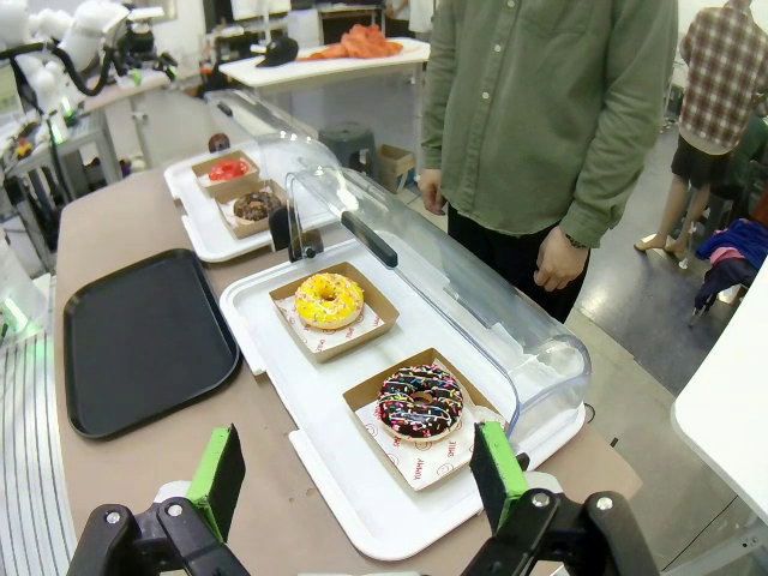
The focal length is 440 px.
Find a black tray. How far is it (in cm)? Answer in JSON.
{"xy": [150, 345], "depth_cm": 56.7}
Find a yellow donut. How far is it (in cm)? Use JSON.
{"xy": [329, 299], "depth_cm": 59.6}
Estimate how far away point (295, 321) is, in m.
0.586
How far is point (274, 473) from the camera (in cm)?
43.5
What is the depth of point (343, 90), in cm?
244.7
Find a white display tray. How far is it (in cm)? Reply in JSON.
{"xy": [214, 243], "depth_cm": 73.6}
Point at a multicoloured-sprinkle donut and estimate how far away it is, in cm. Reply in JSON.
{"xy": [420, 405], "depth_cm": 45.1}
